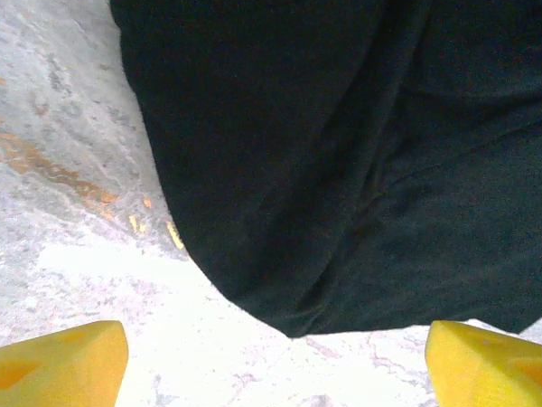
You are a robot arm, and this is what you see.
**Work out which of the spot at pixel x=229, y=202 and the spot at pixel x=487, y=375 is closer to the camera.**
the spot at pixel x=487, y=375

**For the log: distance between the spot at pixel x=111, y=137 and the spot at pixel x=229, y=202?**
1.9 inches

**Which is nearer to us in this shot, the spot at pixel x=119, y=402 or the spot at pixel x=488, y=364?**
the spot at pixel x=488, y=364

